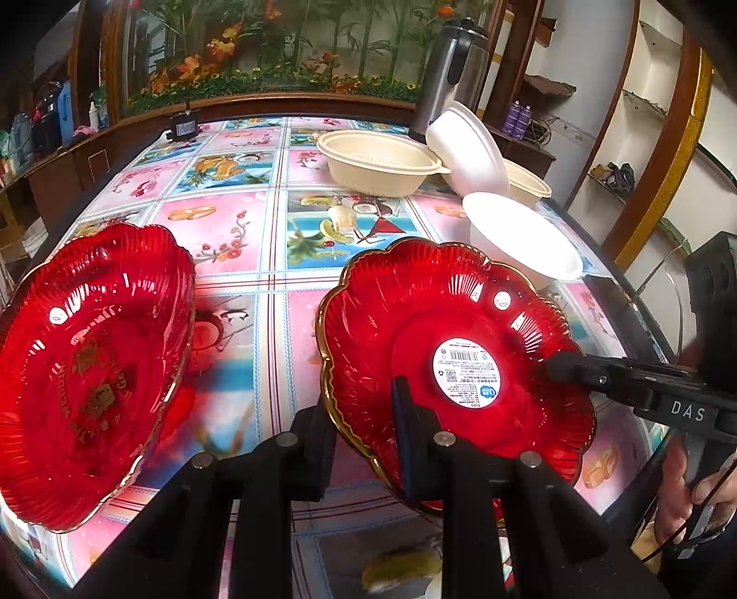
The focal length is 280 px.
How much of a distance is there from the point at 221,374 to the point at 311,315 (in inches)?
2.69

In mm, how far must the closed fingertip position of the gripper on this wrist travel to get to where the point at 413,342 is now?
40

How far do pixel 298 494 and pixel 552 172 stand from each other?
6.325 ft

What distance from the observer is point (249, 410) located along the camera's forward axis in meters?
0.13

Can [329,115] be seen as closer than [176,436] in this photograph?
No

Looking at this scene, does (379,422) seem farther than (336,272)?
No

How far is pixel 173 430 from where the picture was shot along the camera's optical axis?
0.371 ft

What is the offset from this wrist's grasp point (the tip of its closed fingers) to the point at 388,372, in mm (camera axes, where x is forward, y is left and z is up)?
(10, -11, 4)

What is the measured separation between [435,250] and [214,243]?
6.97 inches

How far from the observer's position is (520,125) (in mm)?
1117

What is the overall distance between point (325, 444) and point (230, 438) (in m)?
0.07

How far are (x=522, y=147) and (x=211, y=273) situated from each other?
1.64 m

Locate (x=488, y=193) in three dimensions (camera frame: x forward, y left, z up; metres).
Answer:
(0.263, -0.128, 0.125)

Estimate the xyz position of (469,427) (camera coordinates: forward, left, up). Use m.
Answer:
(0.130, -0.052, -0.060)

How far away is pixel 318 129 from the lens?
47.4cm

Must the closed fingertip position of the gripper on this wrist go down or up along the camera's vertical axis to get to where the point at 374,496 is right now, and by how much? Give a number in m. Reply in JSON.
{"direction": "down", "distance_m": 0.052}

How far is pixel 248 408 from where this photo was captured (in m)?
0.13

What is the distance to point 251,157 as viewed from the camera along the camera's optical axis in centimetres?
34.0

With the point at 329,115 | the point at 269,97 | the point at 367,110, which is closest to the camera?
the point at 329,115

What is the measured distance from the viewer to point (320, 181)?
0.31 meters

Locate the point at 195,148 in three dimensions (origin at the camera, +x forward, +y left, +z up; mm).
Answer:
(362, 299, 281)

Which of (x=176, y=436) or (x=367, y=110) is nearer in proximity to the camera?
(x=176, y=436)

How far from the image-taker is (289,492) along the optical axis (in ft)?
0.21

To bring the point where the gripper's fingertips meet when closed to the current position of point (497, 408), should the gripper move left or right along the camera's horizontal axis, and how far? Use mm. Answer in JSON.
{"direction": "right", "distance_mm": 72}

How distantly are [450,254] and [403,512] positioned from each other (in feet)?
0.51

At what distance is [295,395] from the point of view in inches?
5.62

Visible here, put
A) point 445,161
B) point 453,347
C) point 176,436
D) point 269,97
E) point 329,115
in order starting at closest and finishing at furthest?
point 176,436 < point 453,347 < point 445,161 < point 329,115 < point 269,97
